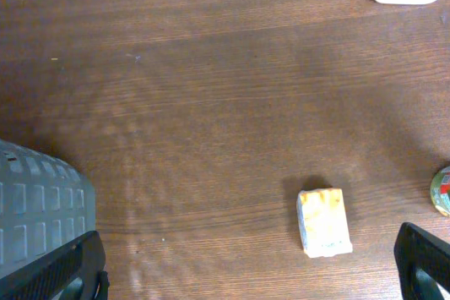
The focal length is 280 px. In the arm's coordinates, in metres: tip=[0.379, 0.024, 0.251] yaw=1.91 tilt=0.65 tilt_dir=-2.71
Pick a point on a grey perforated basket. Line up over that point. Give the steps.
Grey perforated basket: pixel (33, 195)
Going straight down, the gripper lands at: (257, 213)
Offset right in the picture ≈ -0.195 m
Offset up in the picture ≈ 0.019 m
Picture right, in the arm's axes = (cos(yaw), sin(yaw)) = (cos(1.91), sin(1.91)) = (-0.333, 0.943)
Picture up, in the arm's axes = (-sin(yaw), cos(yaw)) = (-0.943, -0.333)
Move = offset right · picture right + offset up · picture up = -0.195 · (-0.333, 0.943) + 0.019 · (-0.943, -0.333) = (0.047, -0.190) m
Goal = tip + move = (0.379, 0.024) + (0.047, -0.190) = (0.426, -0.166) m
Length of the move = √(0.047² + (-0.190)²) = 0.196 m
Lined up before the move (within 0.02 m)? 0.196 ≥ 0.02, so no
